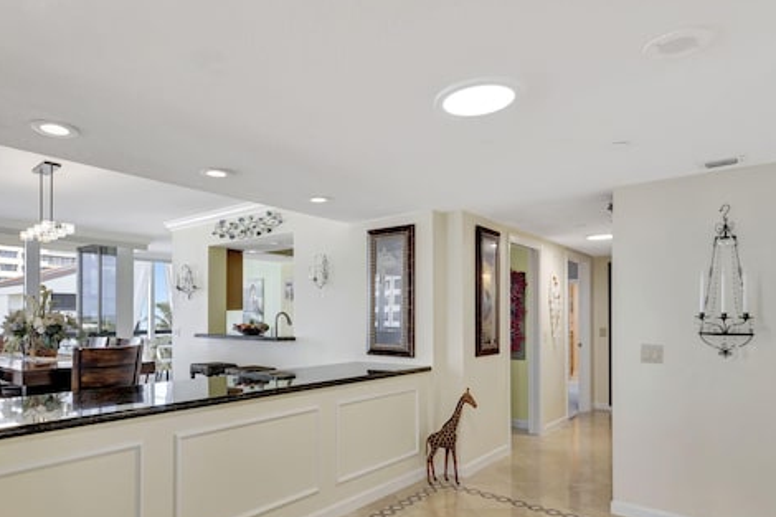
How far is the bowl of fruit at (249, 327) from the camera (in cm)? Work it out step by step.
Opposite edges: (233, 327), (269, 327)
Actual size ≈ 38.5 cm
Size in the image = 269 - 233 = 36 px
Focal length ≈ 510 px
Distance = focal length · actual size / size in the image = 510 · 38.5 / 36 = 545.4 cm
